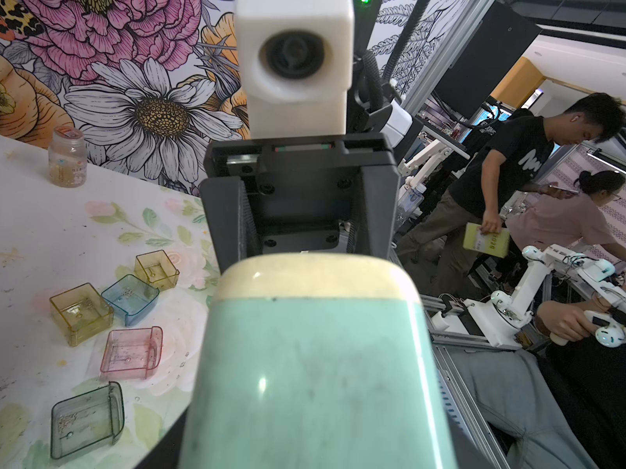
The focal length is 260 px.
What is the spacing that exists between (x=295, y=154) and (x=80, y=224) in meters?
0.51

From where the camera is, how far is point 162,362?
1.230ft

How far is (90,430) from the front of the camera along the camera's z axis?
0.30 meters

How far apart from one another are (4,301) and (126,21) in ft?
1.51

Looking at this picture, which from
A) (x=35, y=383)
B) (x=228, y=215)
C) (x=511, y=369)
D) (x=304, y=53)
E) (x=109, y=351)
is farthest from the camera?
(x=511, y=369)

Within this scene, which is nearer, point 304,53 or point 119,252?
point 304,53

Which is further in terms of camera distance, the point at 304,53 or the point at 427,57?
the point at 427,57

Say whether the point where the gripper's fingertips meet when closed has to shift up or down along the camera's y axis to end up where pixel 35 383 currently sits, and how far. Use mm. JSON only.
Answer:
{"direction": "down", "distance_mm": 108}

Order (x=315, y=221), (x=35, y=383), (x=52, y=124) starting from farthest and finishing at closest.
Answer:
1. (x=52, y=124)
2. (x=35, y=383)
3. (x=315, y=221)

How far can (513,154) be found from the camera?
1.39 m

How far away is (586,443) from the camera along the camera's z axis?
25.95 inches

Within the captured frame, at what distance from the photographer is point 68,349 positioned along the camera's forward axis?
1.101ft

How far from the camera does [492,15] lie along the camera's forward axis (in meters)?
0.61

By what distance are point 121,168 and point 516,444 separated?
47.62 inches

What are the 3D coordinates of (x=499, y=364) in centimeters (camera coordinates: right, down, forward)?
(54.8, 35.9, 77.7)

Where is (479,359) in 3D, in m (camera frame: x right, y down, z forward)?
(0.488, 0.343, 0.776)

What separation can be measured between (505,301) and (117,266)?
99.7 cm

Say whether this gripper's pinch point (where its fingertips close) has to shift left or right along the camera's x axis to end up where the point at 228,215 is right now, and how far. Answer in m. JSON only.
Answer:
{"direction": "left", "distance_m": 0.039}

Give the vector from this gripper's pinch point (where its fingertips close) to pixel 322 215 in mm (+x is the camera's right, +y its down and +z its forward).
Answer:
(4, -59, 60)

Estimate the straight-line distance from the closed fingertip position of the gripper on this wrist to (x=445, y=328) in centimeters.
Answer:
79.8

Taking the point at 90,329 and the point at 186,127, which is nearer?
the point at 90,329

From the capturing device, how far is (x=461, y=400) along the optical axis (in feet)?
1.98

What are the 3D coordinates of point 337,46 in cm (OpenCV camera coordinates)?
(0.8, -5.9, 8.6)

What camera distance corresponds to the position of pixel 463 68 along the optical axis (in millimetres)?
683

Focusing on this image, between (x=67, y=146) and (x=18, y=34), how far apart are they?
8.42 inches

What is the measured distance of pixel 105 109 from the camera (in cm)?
55.1

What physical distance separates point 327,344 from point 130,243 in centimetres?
53.7
